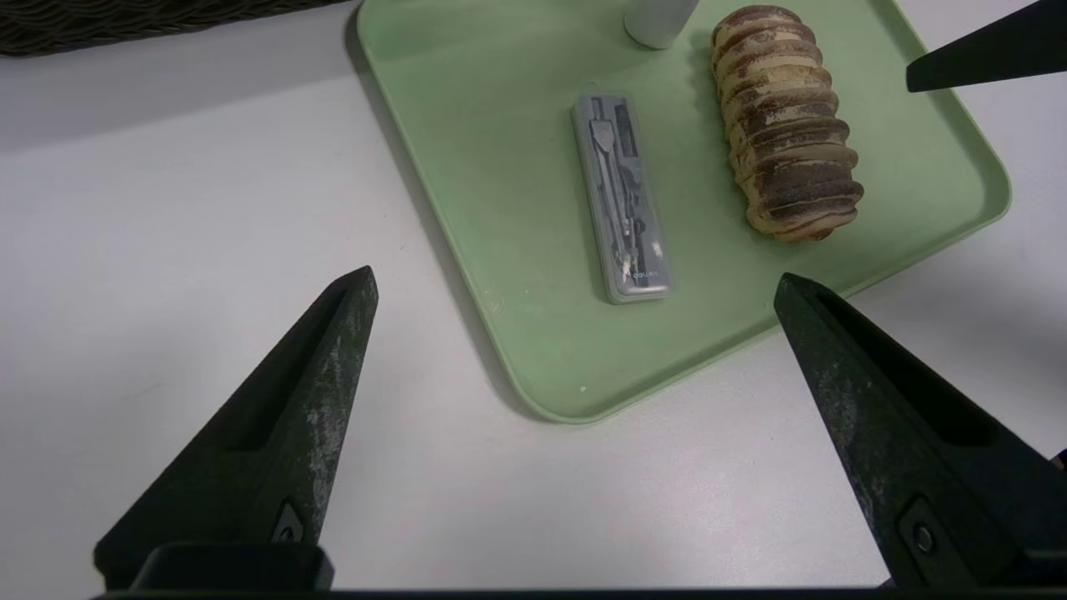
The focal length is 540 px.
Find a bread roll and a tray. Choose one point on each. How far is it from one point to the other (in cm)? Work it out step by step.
Bread roll: pixel (794, 159), depth ~ 29.2 cm
Tray: pixel (483, 63), depth ~ 31.0 cm
Gap in the image plane ~ 18.2 cm
Depth gap = 31.0 - 29.2 = 1.8 cm
Straight-line distance = sqrt(gap in the image plane**2 + depth gap**2) = sqrt(18.2**2 + 1.8**2) = 18.3 cm
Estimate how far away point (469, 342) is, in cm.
26.6
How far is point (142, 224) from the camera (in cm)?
24.9
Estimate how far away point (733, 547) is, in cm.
26.6
